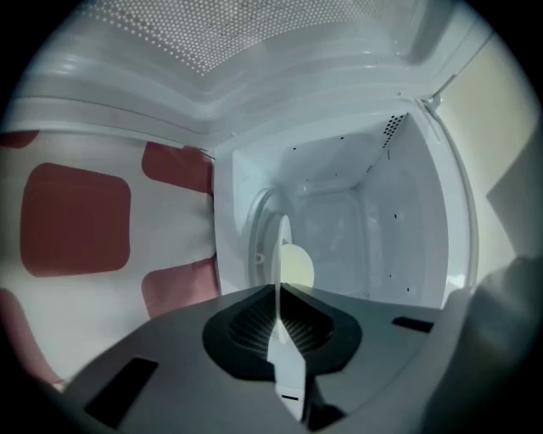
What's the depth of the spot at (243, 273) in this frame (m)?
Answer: The spot at (243, 273) sits 0.115 metres from the camera.
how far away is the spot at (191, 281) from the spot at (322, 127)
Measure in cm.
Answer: The 3D distance between the spot at (322, 127) and the spot at (191, 281) comes to 19.8 centimetres.
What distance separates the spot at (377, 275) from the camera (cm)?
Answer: In camera coordinates, the spot at (377, 275) has a depth of 21.9 centimetres.
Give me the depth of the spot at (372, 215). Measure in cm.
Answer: The depth of the spot at (372, 215) is 23.4 centimetres.
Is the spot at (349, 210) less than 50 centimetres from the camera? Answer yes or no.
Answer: Yes
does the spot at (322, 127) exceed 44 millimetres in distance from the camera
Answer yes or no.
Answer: Yes
